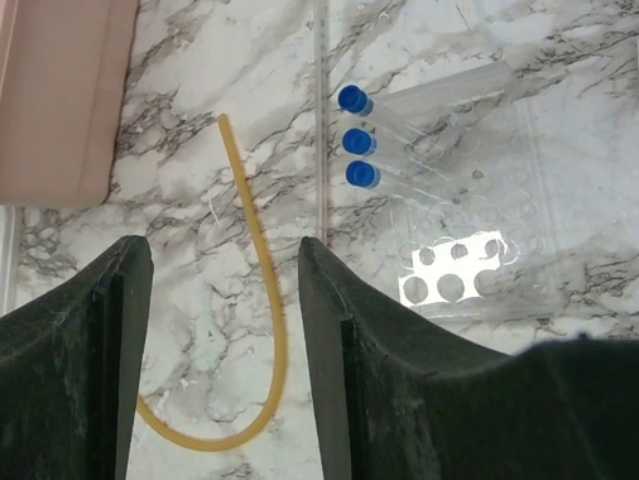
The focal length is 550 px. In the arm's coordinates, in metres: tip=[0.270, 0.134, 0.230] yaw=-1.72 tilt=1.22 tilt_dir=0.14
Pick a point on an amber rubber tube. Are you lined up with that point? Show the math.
Amber rubber tube: at (214, 445)
Spot straight below the gripper: (462, 284)
Error right in the picture ≈ -0.188 m
Error up in the picture ≈ -0.108 m
Picture right, in the arm's axes = (cos(yaw), sin(yaw)) = (cos(-1.72), sin(-1.72)) = (-0.149, -0.989)
Picture up, in the arm's axes = (-sin(yaw), cos(yaw)) = (0.989, -0.149)
Move = error right · picture right + error up · picture up = -0.188 · (-0.149, -0.989) + (-0.108) · (0.989, -0.149) = (-0.079, 0.202) m
New position = tip + move = (0.270, 0.134) + (-0.079, 0.202) = (0.191, 0.336) m
Length of the move = √((-0.079)² + 0.202²) = 0.217 m
Lined up (within 0.02 m)? 0.217 ≥ 0.02, so no
